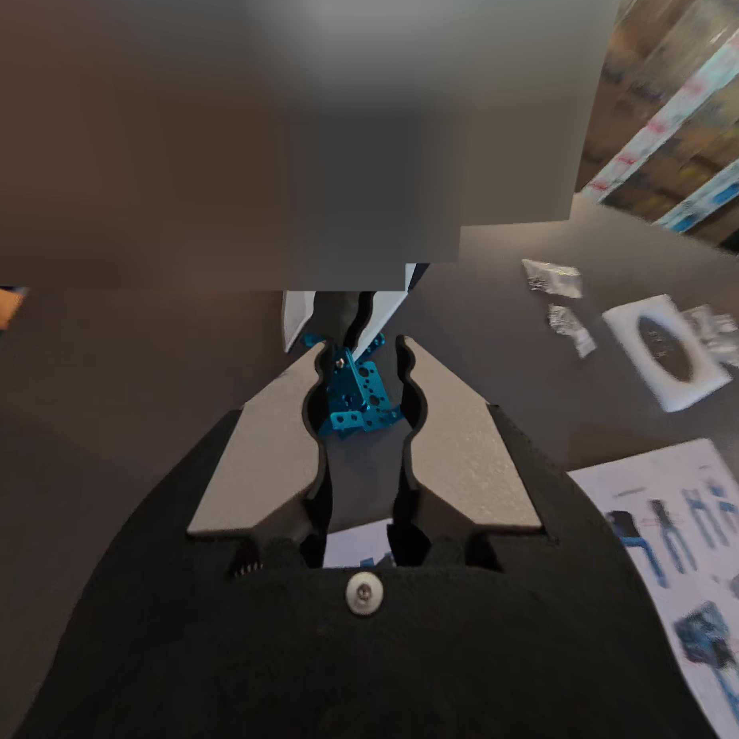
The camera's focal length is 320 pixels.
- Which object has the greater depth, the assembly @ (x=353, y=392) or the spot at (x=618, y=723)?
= assembly @ (x=353, y=392)
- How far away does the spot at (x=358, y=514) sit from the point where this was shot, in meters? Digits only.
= 0.185
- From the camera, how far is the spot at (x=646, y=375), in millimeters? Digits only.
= 323
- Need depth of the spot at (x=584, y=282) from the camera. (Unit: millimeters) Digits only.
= 366
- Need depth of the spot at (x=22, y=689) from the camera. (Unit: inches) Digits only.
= 4.7
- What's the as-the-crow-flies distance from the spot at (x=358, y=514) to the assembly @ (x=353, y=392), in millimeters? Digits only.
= 71
